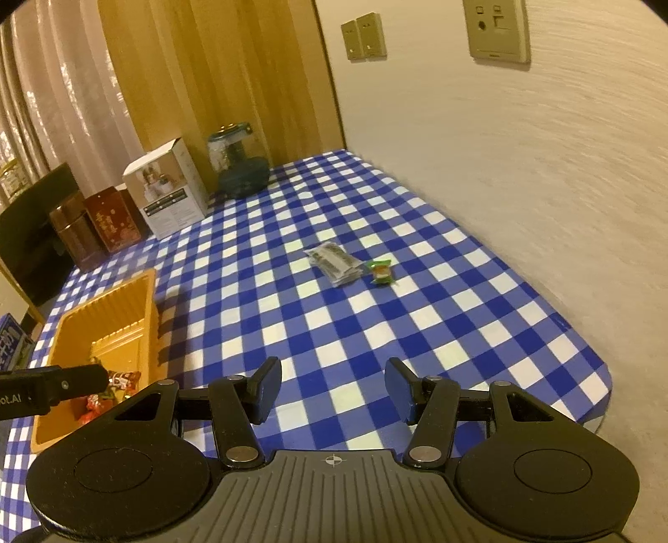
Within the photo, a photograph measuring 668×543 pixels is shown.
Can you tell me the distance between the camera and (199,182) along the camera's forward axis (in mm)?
691

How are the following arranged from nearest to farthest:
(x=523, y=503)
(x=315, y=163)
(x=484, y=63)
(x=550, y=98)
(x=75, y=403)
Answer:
(x=523, y=503)
(x=550, y=98)
(x=484, y=63)
(x=75, y=403)
(x=315, y=163)

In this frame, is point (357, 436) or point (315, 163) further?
point (315, 163)

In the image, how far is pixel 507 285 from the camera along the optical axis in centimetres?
33.0

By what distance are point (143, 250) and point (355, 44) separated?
0.634 meters

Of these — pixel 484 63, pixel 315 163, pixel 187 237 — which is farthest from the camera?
pixel 315 163

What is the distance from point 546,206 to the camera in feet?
0.845

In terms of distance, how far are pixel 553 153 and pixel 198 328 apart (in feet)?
1.519

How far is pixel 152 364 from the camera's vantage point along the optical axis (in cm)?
31.0

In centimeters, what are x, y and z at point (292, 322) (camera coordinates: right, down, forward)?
(-4.6, 3.8, 36.7)

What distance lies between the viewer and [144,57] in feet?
1.555

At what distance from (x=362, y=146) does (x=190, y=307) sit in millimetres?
531

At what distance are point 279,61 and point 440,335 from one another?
70.6 cm

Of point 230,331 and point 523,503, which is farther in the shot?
point 230,331

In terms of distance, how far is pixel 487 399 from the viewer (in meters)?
0.081

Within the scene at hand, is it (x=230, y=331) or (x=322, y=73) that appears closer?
(x=230, y=331)

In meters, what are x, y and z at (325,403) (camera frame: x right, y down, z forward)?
(-0.006, 0.106, 0.279)

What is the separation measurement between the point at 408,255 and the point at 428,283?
0.061 meters

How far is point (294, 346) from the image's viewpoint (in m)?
0.338

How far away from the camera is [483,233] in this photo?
0.391 meters

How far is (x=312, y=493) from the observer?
0.047 metres

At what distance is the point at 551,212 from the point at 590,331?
0.130 m

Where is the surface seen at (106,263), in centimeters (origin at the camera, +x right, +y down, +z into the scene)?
(-56.1, -6.5, 62.9)
